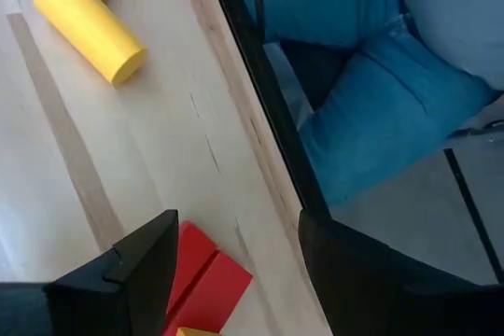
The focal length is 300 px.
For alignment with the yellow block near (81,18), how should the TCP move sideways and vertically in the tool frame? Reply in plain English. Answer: Move 78 millimeters to the left and 78 millimeters up.
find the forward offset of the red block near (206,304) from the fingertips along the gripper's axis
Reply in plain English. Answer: Approximately 52 millimeters.
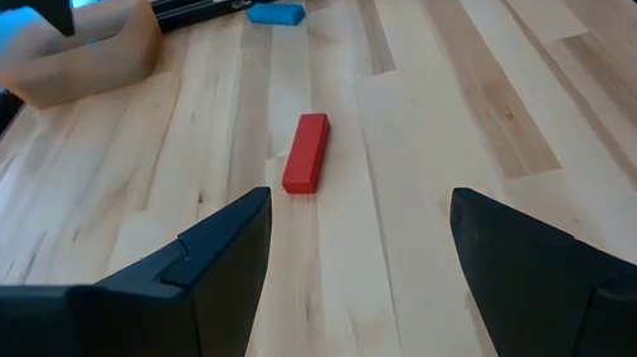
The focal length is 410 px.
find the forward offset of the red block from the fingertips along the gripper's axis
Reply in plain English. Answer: Approximately 204 millimeters.
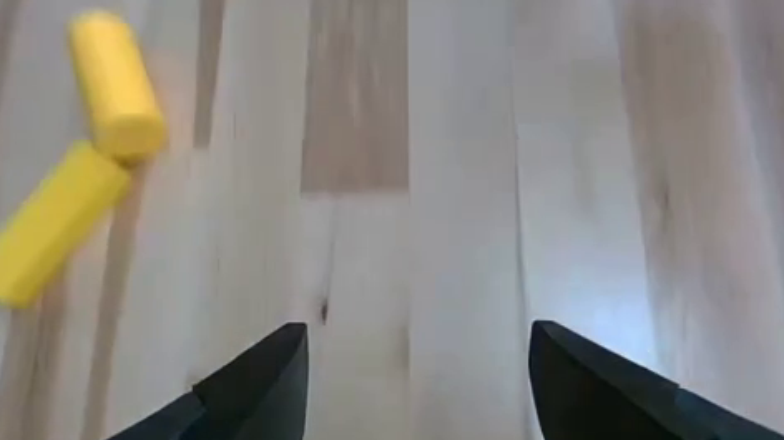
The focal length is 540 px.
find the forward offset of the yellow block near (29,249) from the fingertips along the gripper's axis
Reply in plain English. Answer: Approximately 117 millimeters.
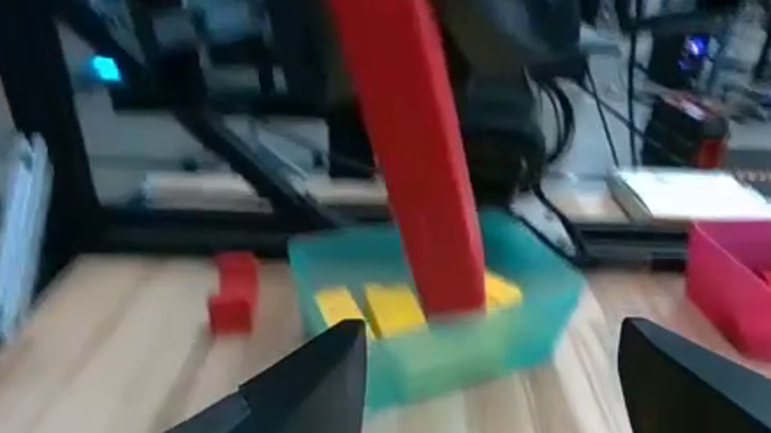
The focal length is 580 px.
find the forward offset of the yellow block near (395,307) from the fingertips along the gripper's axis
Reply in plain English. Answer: Approximately 292 millimeters.
